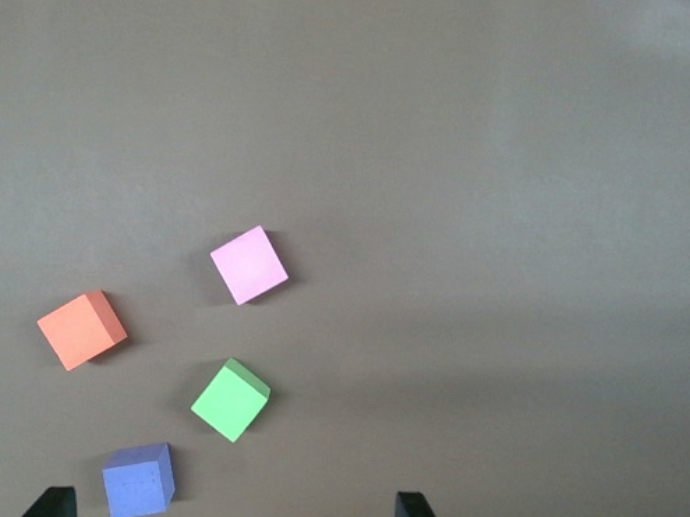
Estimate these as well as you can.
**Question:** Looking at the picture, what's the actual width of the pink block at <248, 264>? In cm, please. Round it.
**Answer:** 6

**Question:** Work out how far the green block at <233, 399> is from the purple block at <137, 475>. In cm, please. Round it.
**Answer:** 14

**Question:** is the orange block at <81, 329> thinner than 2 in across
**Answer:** no

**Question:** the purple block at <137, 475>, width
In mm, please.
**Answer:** 74

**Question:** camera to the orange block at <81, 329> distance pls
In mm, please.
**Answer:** 570

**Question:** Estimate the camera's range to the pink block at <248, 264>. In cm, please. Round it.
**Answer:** 56

